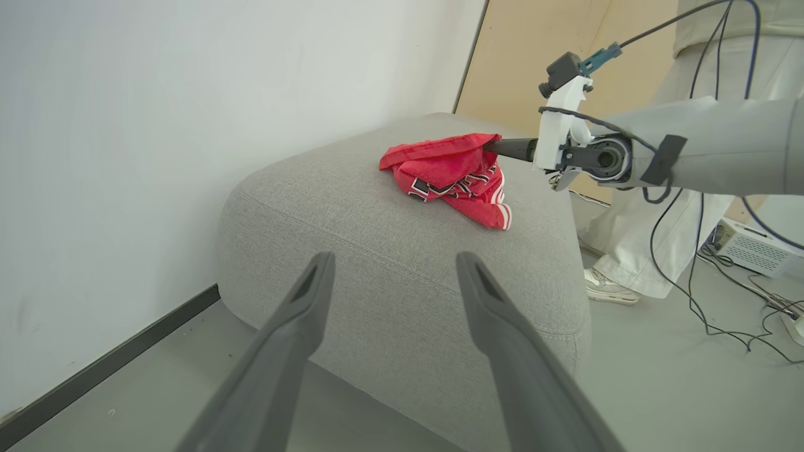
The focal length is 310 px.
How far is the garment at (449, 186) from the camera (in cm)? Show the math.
Actual size ≈ 14.3 cm
Edge pixels: (406, 193), (504, 179)
Size in pixels = √((504 − 406)² + (193 − 179)²) = 99 px
Distance = focal length × actual size / size in pixels = 310 × 14.3 / 99 = 44.8 cm
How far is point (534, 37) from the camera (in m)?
1.540
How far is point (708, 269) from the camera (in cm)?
139.7
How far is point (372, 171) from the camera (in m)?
0.508
